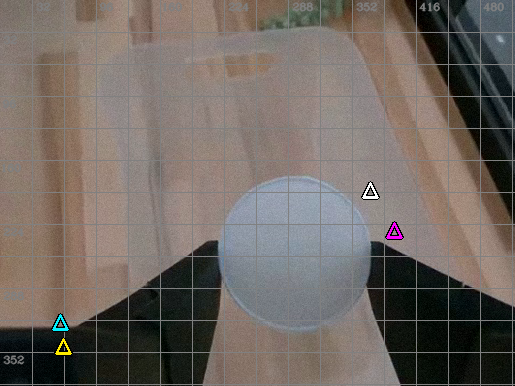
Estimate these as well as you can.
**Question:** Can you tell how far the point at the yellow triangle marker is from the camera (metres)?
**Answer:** roughly 0.035 m

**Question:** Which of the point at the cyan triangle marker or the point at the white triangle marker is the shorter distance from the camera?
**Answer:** the point at the cyan triangle marker

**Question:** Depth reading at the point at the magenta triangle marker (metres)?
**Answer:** roughly 0.238 m

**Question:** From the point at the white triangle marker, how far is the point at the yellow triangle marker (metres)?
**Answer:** roughly 0.236 m

